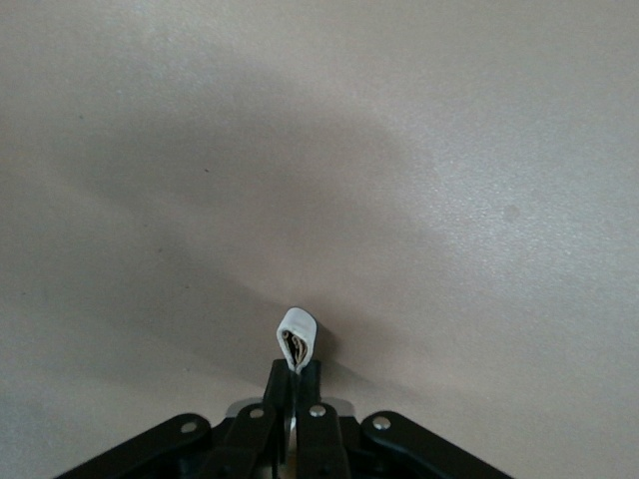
the small white-wrapped scrap at (299, 337) observed depth	15 centimeters
Distance (the surface at (383, 318), the small white-wrapped scrap at (299, 337))	4 centimeters
distance camera to the surface at (413, 301)	16 centimeters
